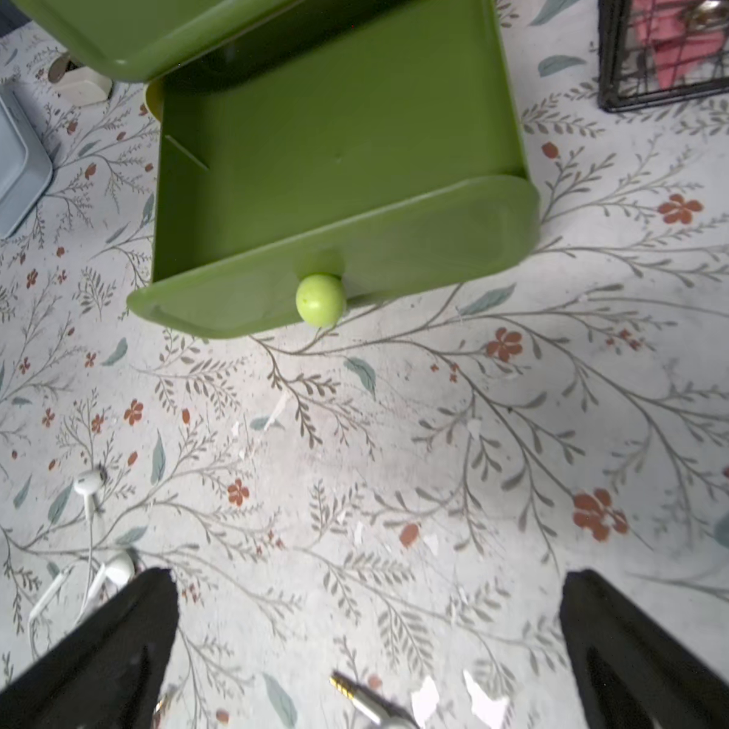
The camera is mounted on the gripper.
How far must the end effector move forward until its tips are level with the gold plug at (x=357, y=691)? 3.9 centimetres
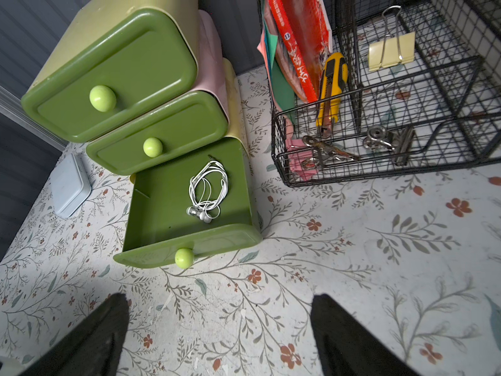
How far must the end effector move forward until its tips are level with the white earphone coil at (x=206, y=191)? 23.7 centimetres
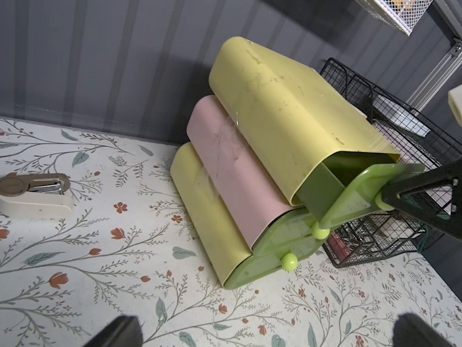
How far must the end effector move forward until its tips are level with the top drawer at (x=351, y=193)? 13.6 centimetres
